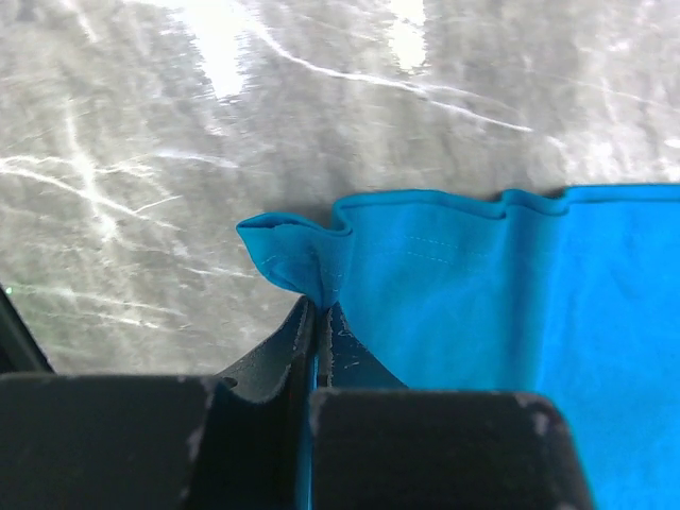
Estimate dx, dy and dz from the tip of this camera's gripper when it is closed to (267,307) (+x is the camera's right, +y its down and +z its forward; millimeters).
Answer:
(-23, 2, 18)

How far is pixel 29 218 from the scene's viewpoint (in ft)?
0.485

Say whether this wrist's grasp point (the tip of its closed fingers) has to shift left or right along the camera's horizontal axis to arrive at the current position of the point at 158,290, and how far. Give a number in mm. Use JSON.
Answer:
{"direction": "left", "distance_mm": 65}

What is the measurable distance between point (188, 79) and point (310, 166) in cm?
4.6

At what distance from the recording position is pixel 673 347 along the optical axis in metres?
0.180

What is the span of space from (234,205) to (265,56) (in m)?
0.050

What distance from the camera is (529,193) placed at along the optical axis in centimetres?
14.6

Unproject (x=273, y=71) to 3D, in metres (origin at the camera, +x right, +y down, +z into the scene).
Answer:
(-0.020, -0.058, 0.128)

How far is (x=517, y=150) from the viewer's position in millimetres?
141

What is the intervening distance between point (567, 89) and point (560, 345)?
0.345 ft

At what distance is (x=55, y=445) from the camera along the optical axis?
0.100 feet

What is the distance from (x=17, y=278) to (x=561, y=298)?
21.4cm

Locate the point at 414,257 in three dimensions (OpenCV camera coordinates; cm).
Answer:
(2.9, 0.0, 15.8)

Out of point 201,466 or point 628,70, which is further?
point 628,70

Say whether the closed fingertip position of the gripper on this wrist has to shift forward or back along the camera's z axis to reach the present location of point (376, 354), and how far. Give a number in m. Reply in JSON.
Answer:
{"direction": "forward", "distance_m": 0.029}

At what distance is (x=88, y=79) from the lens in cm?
12.8

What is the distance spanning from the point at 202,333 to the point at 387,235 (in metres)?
0.086

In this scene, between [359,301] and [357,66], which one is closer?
[357,66]

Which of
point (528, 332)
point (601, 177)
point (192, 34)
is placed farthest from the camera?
point (528, 332)

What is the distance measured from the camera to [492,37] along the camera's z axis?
0.125 m

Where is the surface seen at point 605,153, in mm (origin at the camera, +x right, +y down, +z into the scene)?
(92, -36, 142)

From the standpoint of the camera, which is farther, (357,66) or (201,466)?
(357,66)

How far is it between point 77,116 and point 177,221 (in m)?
0.045

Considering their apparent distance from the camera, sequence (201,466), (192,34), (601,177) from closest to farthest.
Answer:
(201,466), (192,34), (601,177)

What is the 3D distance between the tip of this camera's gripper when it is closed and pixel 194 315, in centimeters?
5.6

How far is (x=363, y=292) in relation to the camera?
6.48 inches

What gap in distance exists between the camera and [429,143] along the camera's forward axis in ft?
0.456
